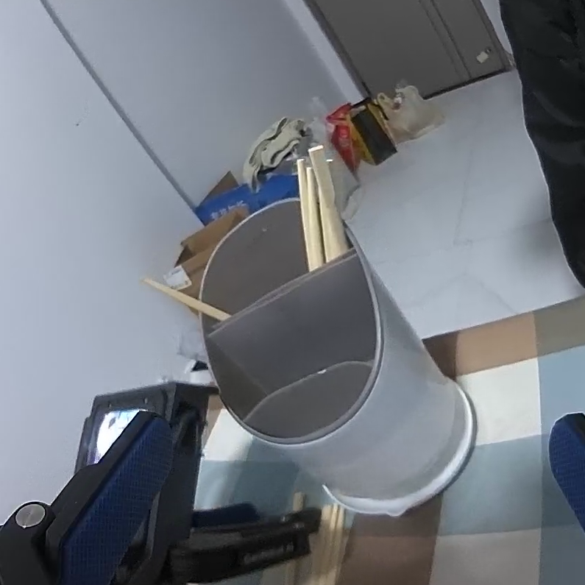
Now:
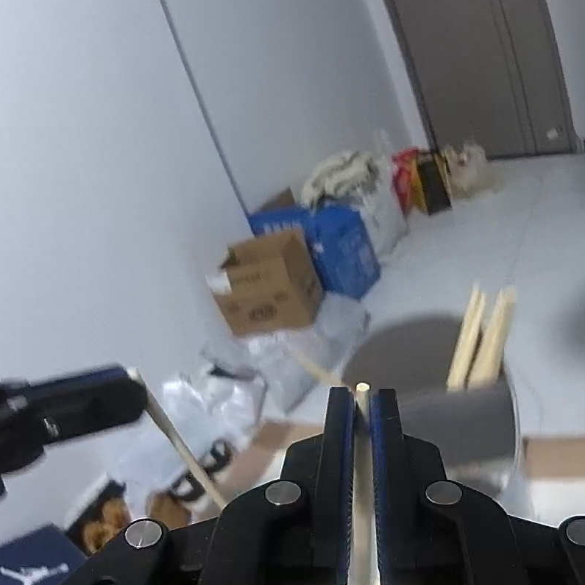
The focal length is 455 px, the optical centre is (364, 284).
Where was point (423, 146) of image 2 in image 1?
[356, 99]
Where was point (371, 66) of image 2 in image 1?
[288, 37]
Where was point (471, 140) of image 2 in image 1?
[402, 82]
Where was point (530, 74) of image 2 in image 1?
[445, 5]
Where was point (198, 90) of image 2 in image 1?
[116, 102]
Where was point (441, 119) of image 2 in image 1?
[369, 71]
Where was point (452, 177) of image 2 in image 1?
[390, 122]
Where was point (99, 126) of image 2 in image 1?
[28, 162]
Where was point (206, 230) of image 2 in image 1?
[155, 233]
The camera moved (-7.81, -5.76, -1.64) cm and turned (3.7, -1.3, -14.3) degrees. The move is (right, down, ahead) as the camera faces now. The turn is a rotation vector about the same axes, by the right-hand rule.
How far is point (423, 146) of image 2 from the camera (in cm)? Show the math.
In image 1: (356, 99)
Lens distortion: too large to triangulate
Depth ≈ 253.7 cm
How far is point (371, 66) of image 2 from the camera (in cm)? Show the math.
In image 1: (288, 37)
Lens distortion: too large to triangulate
Depth ≈ 217.5 cm
